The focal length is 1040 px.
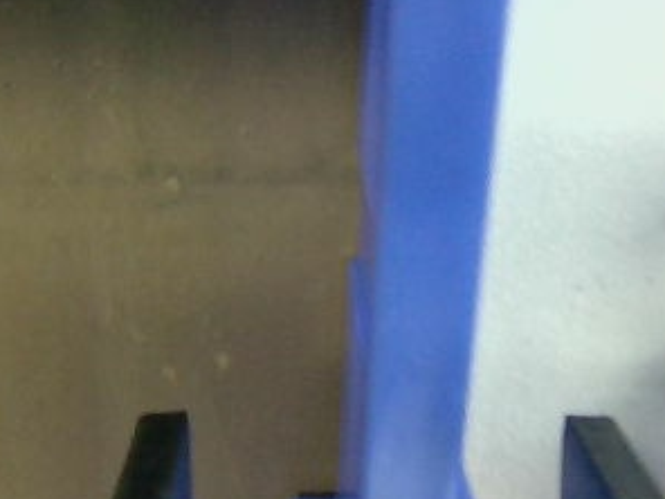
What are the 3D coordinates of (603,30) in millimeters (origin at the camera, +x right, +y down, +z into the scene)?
(60, -49, 231)

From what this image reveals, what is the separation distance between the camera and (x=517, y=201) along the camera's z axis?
247 mm

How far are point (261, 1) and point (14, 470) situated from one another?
0.453 ft

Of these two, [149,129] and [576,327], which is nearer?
[149,129]

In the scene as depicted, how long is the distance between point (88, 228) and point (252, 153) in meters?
0.043

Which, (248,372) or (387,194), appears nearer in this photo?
(387,194)

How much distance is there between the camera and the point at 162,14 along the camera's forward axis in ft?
0.738

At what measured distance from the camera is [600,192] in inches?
9.72

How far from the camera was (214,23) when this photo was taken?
22.7 centimetres

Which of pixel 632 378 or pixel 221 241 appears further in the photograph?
pixel 632 378

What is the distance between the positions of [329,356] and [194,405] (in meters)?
0.037

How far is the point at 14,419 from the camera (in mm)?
265

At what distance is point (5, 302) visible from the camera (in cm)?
25.2

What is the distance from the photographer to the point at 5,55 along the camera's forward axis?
0.742 feet

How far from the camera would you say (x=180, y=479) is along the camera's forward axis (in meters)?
0.142

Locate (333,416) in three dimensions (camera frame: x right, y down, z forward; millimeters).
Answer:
(0, 42, 271)

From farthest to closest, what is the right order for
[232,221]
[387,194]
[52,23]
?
[232,221], [52,23], [387,194]

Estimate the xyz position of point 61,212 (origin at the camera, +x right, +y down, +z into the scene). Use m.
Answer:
(-0.064, -0.009, 0.243)

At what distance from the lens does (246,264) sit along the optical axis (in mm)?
252

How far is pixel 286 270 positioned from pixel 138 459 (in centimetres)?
11.8

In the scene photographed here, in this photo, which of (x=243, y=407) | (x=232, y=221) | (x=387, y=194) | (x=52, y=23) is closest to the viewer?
(x=387, y=194)

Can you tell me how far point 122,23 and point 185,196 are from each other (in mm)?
43

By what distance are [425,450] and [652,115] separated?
0.147 meters
